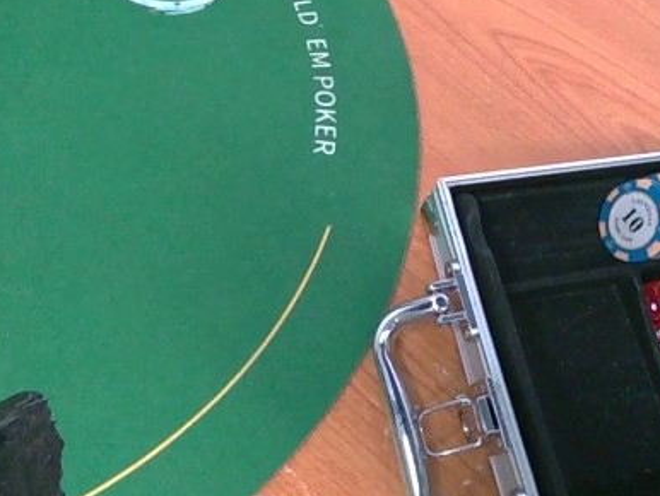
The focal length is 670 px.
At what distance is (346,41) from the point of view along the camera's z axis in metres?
0.356

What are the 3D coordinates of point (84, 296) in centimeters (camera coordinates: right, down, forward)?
(-10.1, 2.0, 28.5)

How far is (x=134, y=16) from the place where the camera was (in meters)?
0.341

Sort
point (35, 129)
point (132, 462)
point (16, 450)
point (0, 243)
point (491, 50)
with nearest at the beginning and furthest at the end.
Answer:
1. point (16, 450)
2. point (132, 462)
3. point (0, 243)
4. point (35, 129)
5. point (491, 50)

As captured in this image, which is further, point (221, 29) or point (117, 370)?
point (221, 29)

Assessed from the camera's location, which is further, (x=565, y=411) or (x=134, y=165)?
(x=134, y=165)

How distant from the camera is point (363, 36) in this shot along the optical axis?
0.359 m

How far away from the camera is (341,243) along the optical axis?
1.019ft

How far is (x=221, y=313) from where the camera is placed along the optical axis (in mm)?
291

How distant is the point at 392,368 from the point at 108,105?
0.590ft

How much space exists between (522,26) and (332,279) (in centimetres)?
20.0

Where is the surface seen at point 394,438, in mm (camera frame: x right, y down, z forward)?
(27, 78, 280)

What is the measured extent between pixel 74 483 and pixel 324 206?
0.498 ft

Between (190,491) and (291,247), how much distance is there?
0.355 feet

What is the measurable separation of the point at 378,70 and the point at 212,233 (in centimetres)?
12.7

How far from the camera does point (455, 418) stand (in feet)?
0.945

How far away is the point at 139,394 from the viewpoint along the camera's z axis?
0.274 m

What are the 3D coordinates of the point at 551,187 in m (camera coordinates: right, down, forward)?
(0.106, -0.029, 0.313)

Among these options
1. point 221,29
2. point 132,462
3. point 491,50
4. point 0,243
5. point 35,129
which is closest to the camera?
point 132,462

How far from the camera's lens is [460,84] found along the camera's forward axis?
360 millimetres

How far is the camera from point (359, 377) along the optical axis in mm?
291

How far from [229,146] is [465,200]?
115mm

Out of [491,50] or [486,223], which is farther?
[491,50]
